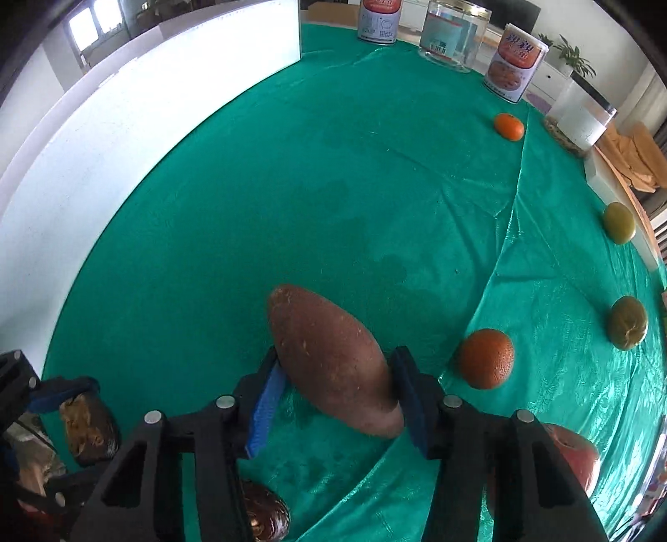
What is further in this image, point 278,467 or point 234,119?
point 234,119

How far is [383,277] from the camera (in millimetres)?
131

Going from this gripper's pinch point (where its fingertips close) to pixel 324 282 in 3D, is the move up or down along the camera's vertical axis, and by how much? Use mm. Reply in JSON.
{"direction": "up", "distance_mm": 38}

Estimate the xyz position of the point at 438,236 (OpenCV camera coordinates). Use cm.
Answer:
(5.9, -2.9, 14.0)

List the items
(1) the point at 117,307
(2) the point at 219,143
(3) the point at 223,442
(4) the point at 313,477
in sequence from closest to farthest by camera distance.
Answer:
(3) the point at 223,442
(4) the point at 313,477
(1) the point at 117,307
(2) the point at 219,143

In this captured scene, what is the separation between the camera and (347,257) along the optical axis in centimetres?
13.4

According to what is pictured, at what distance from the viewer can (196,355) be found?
0.114 m

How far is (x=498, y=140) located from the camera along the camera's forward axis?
0.181 metres

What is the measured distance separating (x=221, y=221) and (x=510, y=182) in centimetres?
21.7

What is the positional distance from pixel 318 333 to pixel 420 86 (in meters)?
0.277

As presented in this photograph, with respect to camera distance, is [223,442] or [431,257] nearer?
[223,442]

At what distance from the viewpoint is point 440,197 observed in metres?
0.150

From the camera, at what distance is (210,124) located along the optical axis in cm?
17.3

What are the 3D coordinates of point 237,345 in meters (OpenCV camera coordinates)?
(-0.049, 0.029, 0.117)

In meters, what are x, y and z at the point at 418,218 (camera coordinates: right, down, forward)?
(0.048, -0.040, 0.144)

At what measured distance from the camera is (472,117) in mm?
191

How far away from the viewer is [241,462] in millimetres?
97

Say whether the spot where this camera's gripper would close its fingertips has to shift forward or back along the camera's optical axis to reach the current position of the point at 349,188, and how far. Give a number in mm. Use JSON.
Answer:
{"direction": "forward", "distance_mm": 20}

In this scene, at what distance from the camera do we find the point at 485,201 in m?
0.152

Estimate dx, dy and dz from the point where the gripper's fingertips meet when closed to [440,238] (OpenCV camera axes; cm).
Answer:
(6.0, -6.4, 1.1)

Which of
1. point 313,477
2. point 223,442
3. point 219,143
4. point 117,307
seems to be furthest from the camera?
point 219,143

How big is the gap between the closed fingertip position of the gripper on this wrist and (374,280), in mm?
43

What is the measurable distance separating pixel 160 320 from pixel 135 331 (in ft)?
0.069

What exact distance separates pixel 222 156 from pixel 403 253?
0.478ft

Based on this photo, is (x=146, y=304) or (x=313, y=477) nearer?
(x=313, y=477)

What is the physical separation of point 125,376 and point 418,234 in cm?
19.4

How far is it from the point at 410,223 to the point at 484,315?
0.224 ft
